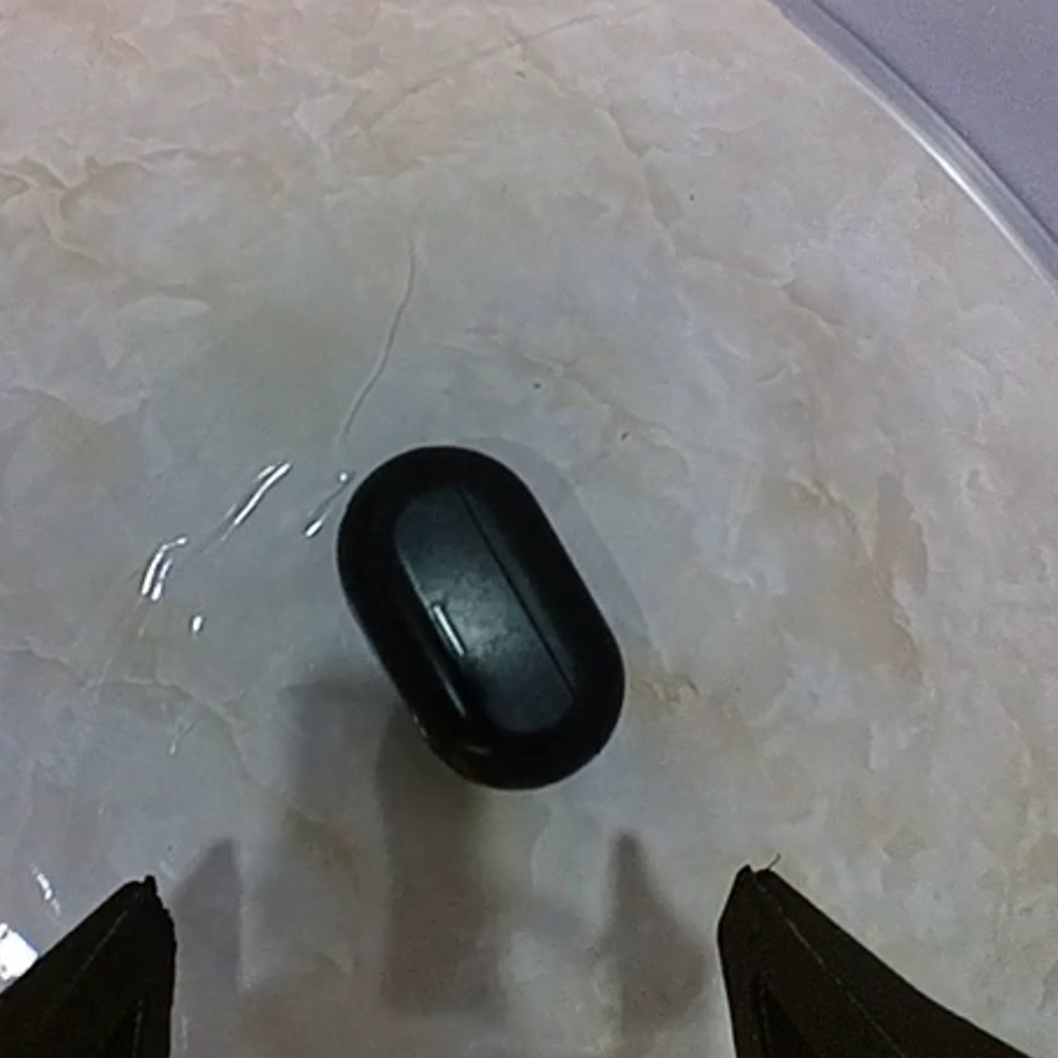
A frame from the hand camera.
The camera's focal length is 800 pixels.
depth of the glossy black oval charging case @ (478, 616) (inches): 5
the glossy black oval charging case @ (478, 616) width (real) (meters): 0.04
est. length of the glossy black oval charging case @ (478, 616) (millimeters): 65
